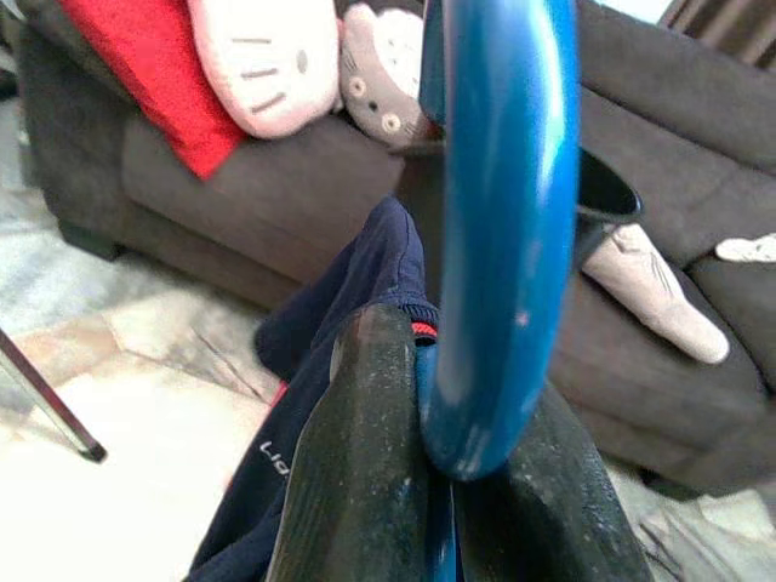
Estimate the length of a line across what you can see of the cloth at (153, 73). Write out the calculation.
Physical size ≈ 12.8 cm
Opposite edges: (130, 93), (193, 42)
Size in pixels = √((193 − 130)² + (93 − 42)²) = 81 px
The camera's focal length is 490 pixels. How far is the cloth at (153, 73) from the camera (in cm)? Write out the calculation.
Depth = focal length × physical size ÷ size in pixels = 490 × 12.8 ÷ 81 = 77.4 cm
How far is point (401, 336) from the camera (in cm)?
7.5
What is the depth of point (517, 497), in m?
0.06
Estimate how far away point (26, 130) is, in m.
0.91
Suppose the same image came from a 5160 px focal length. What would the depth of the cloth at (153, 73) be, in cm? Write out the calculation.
Depth = focal length × physical size ÷ size in pixels = 5160 × 12.8 ÷ 81 = 815.4 cm
